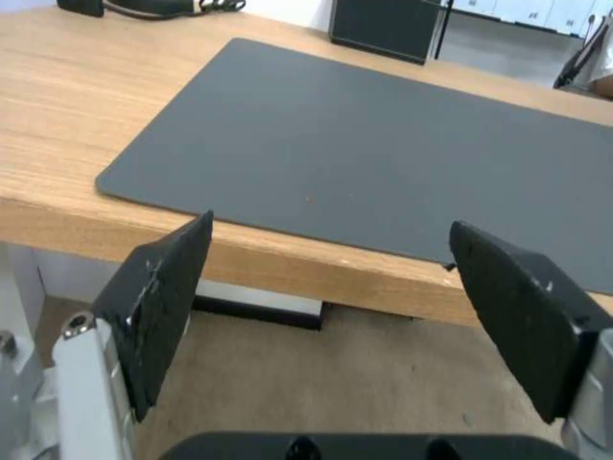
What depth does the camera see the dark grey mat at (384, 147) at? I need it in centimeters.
around 30.8 cm

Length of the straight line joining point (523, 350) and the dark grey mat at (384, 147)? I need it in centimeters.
around 23.5 cm

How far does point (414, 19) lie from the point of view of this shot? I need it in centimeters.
around 61.3 cm

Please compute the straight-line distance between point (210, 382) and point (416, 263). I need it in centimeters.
around 90.0 cm

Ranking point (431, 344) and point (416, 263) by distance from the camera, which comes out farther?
point (431, 344)

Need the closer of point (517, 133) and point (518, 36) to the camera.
point (517, 133)

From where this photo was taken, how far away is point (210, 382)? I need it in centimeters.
around 95.8 cm

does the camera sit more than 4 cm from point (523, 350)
yes

